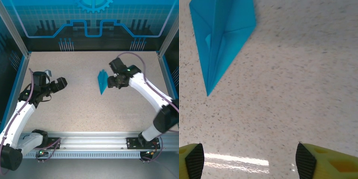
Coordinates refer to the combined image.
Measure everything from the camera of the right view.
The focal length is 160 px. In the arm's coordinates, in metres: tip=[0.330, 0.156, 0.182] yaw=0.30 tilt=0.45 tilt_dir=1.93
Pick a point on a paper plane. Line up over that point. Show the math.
Paper plane: pixel (221, 34)
Spot straight below the gripper: (252, 113)
Offset right in the picture ≈ -0.047 m
Offset up in the picture ≈ 0.128 m
Picture right, in the arm's axes = (cos(yaw), sin(yaw)) = (cos(0.30), sin(0.30)) = (0.955, 0.296)
Picture up, in the arm's axes = (-sin(yaw), cos(yaw)) = (-0.296, 0.955)
Move = offset right × picture right + offset up × picture up = -0.047 × (0.955, 0.296) + 0.128 × (-0.296, 0.955) = (-0.083, 0.108) m
Target = tip + move = (0.330, 0.156) + (-0.083, 0.108) = (0.247, 0.264) m
Distance to move = √((-0.083)² + 0.108²) = 0.136 m
Lined up already (within 0.02 m)? 0.136 ≥ 0.02, so no
